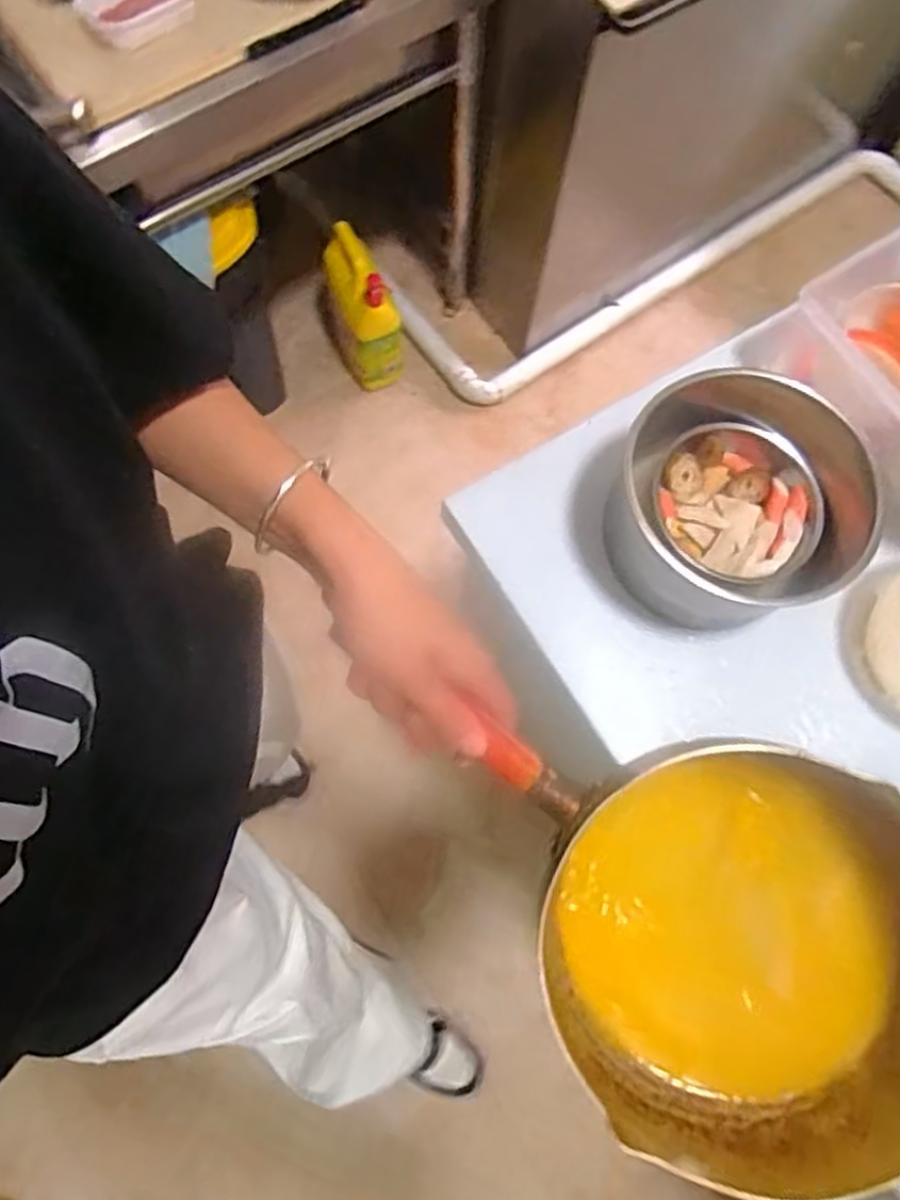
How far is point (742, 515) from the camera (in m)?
0.58
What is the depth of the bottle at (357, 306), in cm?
152.4
